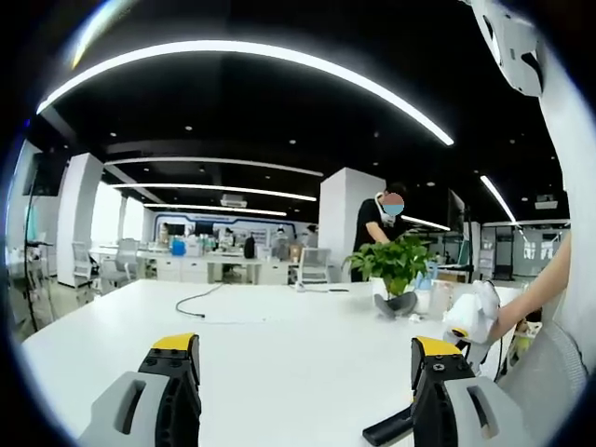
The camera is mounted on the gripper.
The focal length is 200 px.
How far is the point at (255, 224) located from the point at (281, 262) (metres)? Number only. 2.59
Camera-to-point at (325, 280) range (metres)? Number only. 2.87
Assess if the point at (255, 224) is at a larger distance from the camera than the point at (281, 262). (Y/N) Y.
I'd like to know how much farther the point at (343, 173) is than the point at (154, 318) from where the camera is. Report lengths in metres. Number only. 3.05
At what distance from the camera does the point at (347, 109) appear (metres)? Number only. 1.98
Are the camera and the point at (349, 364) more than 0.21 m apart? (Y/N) Y.
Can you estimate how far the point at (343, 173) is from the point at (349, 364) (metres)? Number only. 3.52
